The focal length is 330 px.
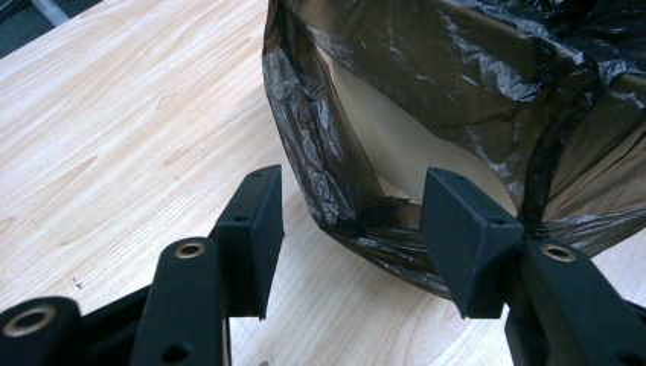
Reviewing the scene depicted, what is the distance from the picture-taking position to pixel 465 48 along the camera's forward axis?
108 mm

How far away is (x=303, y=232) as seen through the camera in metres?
0.226

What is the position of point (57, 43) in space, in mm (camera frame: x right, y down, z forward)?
(-282, -148, 348)

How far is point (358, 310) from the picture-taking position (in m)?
0.200

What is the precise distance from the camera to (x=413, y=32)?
0.383ft

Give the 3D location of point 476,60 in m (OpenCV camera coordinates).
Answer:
(0.050, -0.040, 0.108)

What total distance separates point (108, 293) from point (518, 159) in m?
0.248

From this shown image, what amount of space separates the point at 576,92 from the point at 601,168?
2.9 centimetres

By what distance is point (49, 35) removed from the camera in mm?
356

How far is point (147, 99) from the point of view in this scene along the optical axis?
0.298m

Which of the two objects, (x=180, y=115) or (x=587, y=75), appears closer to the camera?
(x=587, y=75)

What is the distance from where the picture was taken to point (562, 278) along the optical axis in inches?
2.45

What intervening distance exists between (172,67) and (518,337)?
340 mm

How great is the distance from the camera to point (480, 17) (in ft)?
0.336

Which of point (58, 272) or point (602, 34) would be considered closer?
point (602, 34)

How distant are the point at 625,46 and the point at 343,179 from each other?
13.7 centimetres

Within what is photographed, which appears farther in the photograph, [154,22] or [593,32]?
[154,22]

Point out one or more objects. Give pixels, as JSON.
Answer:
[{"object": "cream bin", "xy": [396, 144]}]
